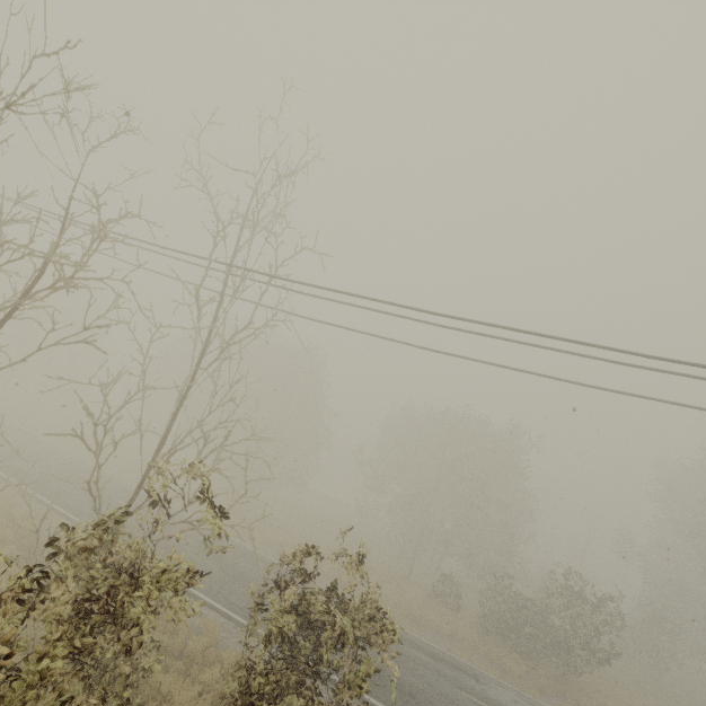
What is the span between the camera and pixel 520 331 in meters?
7.50

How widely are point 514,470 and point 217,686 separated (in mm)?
30496

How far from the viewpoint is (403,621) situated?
19.4 m

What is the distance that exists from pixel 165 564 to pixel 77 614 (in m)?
1.31

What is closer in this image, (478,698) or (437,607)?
(478,698)

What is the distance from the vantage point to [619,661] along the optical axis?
90.3 feet

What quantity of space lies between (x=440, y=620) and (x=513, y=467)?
1589cm

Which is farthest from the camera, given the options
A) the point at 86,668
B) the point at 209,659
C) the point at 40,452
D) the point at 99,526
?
the point at 40,452

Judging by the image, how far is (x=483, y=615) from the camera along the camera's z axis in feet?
72.1

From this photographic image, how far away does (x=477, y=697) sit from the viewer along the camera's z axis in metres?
14.1

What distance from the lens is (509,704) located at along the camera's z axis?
1452 centimetres

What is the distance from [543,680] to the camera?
17.5 metres

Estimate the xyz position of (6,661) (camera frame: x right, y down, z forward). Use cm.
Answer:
(-277, 247, 284)

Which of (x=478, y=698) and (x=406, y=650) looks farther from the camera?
(x=406, y=650)

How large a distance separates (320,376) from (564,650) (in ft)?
97.2

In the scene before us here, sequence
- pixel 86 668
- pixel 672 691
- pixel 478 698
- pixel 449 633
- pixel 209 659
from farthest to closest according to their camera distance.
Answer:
pixel 672 691
pixel 449 633
pixel 478 698
pixel 209 659
pixel 86 668

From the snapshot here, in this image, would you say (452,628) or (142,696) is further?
(452,628)

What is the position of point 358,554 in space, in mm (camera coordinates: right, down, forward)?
(104, 4001, 7063)

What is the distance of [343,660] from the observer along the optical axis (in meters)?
6.63
